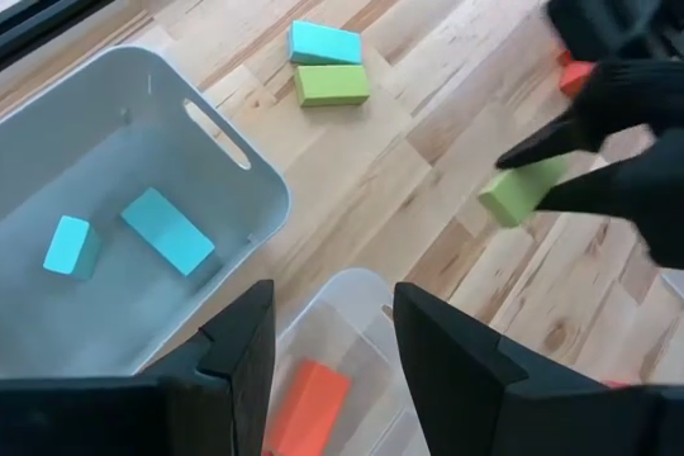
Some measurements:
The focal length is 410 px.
* **lateral move to align with the yellow-green arch block @ (513, 194):** Right: 11.8 cm
* **lateral move to align with the cyan cube @ (71, 257):** Left: 13.9 cm
* **the cyan cube @ (71, 257) forward offset from fingertips along the gripper's axis:** 10.6 cm
* **depth at the yellow-green arch block @ (513, 194):** 25.8 cm
